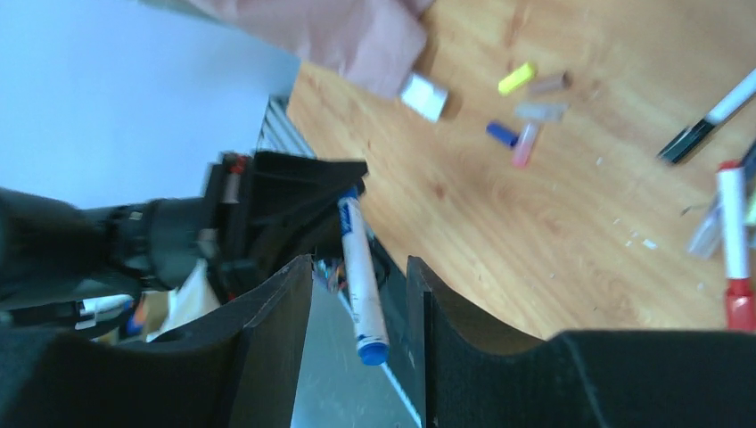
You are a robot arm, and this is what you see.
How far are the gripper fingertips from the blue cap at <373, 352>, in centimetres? 6.0 cm
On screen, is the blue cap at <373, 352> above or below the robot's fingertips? below
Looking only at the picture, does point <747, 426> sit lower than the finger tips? yes
